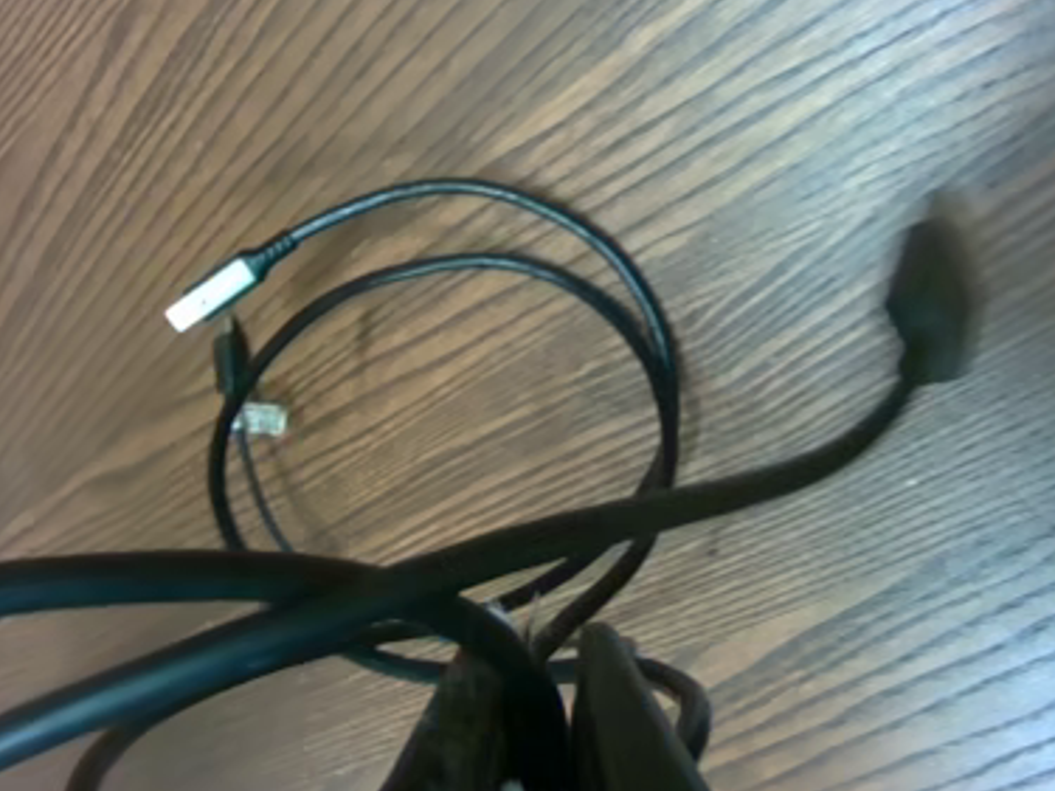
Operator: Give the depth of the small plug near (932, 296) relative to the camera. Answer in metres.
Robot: Roughly 0.231m from the viewpoint.
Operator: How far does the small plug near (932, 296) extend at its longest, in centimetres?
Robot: Estimated 4.1cm.
